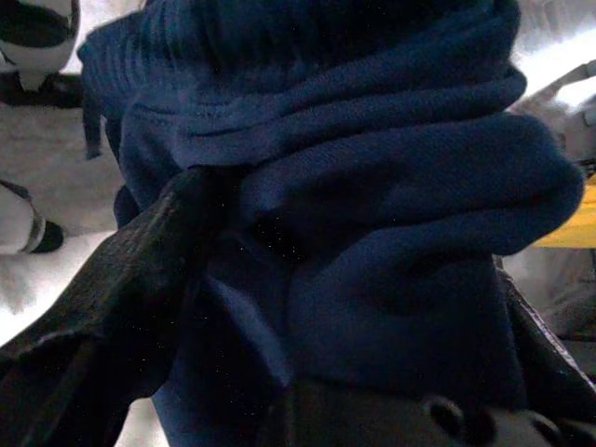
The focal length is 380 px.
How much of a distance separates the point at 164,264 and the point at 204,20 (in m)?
0.053

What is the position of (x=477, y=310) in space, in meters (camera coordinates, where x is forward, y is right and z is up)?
(0.061, 0.029, -0.015)

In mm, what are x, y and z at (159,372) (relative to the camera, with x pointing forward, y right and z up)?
(66, -24, -27)

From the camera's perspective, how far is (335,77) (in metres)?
0.065

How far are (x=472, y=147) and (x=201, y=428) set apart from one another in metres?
0.090

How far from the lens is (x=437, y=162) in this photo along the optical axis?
0.060 meters

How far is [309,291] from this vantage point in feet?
0.274

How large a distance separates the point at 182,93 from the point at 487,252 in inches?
3.00

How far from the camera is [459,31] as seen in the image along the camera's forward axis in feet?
0.198

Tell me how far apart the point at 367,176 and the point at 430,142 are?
12 millimetres

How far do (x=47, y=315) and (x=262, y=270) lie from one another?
0.051 meters

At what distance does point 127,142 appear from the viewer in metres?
0.119

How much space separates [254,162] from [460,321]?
0.050 meters

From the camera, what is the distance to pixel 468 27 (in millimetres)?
60

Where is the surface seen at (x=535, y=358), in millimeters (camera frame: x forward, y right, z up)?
(63, 40, -24)

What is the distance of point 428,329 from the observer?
0.062 meters

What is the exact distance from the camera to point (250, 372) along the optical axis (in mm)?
105

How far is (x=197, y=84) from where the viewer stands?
0.090 m
